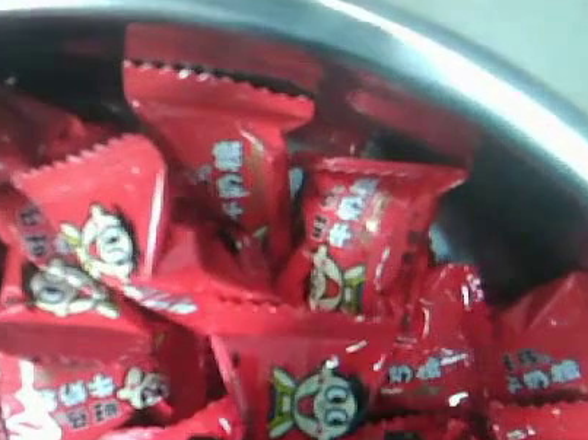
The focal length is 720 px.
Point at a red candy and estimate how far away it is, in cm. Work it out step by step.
Location: (371, 209)
Edges: (350, 313), (389, 162)
Size in the image = sqrt((389 - 350)^2 + (313 - 162)^2) = 156 px
Real size: about 2.6 cm
Depth = focal length * real size / size in the image = 720 * 2.6 / 156 = 12.0 cm
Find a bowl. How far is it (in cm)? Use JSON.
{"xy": [555, 200], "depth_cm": 10.7}
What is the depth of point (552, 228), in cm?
11.7
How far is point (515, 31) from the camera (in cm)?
12.6
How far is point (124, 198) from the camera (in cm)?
10.6
